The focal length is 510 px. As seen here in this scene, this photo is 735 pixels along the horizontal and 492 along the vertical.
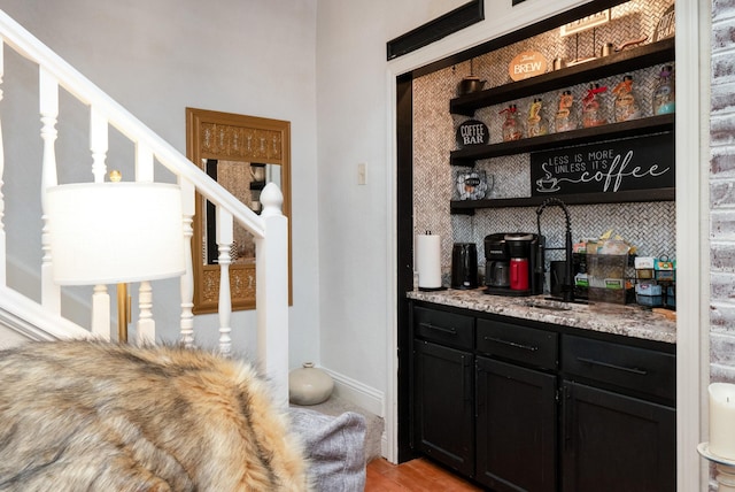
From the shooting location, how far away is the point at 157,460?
0.61m

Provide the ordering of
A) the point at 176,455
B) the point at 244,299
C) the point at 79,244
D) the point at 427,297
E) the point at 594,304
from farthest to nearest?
the point at 244,299
the point at 427,297
the point at 594,304
the point at 79,244
the point at 176,455

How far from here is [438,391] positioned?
2637mm

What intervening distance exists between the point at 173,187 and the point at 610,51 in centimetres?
214

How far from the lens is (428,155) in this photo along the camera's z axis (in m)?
2.97

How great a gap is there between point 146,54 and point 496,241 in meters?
2.23

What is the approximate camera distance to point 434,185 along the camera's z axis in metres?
2.98

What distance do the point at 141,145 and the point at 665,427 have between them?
1997mm

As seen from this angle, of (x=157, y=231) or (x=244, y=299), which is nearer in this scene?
(x=157, y=231)

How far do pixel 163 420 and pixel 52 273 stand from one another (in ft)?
3.57

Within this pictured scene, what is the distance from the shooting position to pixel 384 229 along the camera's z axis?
9.34 feet

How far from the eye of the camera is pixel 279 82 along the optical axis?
131 inches

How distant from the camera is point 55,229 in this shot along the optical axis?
131 cm

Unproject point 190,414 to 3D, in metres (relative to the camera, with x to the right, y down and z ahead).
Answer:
(-0.23, 0.22, 0.66)

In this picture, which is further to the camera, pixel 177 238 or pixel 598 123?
pixel 598 123

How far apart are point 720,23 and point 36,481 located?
1946 mm

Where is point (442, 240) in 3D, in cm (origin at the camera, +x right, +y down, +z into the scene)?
(45, -3, 305)

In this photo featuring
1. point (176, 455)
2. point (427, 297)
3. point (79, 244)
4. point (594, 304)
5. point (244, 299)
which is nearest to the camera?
point (176, 455)

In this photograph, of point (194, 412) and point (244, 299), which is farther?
point (244, 299)

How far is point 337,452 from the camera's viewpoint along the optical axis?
37.0 inches

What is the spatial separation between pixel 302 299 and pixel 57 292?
6.57 feet

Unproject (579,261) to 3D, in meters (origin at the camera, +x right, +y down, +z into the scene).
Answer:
(1.08, 0.08, 2.57)

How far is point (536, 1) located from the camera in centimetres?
202
